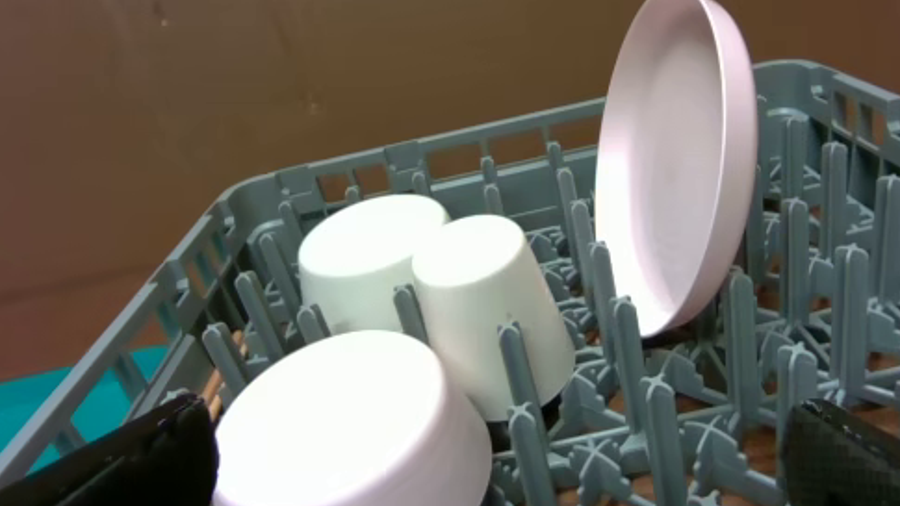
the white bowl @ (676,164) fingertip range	27.0 centimeters
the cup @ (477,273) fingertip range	17.6 centimeters
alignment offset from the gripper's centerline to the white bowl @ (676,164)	9.8 centimeters to the right, 4.6 centimeters down
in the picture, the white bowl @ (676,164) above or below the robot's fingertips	above
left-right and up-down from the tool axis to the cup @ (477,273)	1.1 centimeters to the left, 6.8 centimeters down
